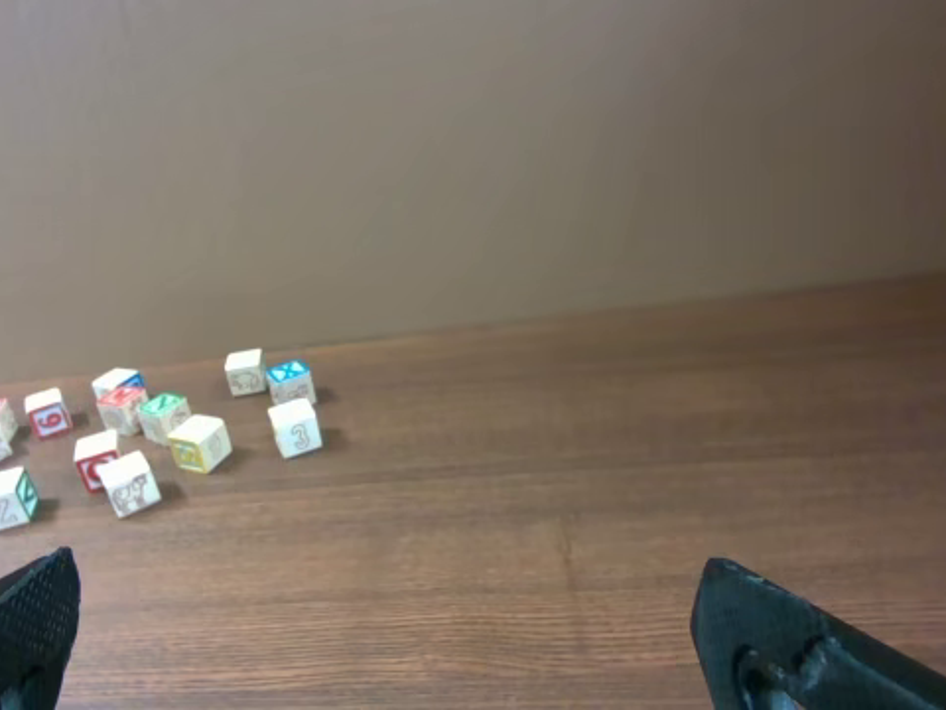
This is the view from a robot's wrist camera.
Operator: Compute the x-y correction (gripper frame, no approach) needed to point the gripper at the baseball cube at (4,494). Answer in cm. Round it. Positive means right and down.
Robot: (-26, 19)
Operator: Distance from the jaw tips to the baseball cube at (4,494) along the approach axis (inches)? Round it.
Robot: 11
